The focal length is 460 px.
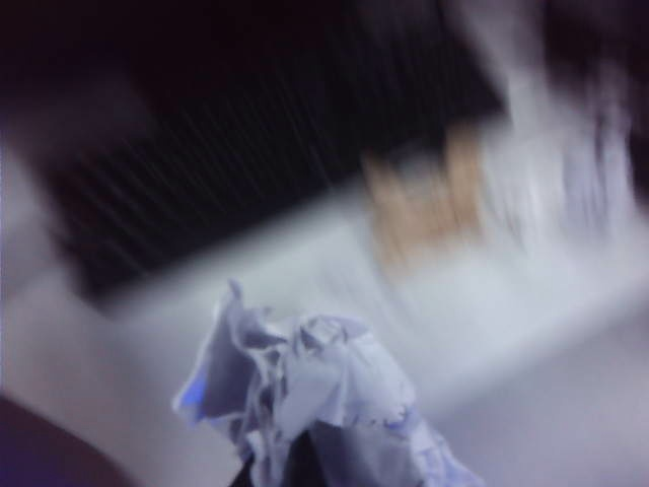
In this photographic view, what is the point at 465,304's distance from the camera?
37.0 centimetres

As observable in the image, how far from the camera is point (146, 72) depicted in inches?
16.79

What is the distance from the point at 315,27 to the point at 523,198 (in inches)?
9.79

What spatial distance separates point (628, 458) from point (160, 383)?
1.219 feet

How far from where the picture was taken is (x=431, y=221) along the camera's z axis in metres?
0.40

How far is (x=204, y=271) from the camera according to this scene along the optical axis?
38.2cm

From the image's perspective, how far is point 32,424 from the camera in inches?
13.24

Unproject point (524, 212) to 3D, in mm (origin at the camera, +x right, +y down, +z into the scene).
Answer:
(167, -28, 403)

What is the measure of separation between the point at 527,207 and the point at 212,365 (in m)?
0.32

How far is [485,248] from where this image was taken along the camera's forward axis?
39.0 centimetres

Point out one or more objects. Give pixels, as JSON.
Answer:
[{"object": "white paper ball", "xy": [316, 390]}]

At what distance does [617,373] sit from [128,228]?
1.400ft

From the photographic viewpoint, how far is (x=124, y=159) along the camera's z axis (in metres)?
0.39

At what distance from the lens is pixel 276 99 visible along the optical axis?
1.347 feet

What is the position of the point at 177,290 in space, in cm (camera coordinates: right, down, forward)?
(-12.6, 3.7, 37.6)
